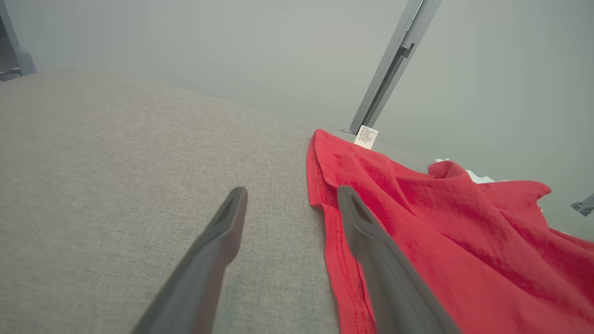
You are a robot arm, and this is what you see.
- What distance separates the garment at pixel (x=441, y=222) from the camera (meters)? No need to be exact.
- 0.22 m
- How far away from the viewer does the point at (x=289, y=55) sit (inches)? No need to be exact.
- 23 in
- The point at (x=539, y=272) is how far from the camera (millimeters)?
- 189 mm
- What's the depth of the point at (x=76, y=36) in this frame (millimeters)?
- 560 mm
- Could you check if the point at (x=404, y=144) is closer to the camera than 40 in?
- Yes
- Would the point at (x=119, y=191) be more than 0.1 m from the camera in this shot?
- Yes
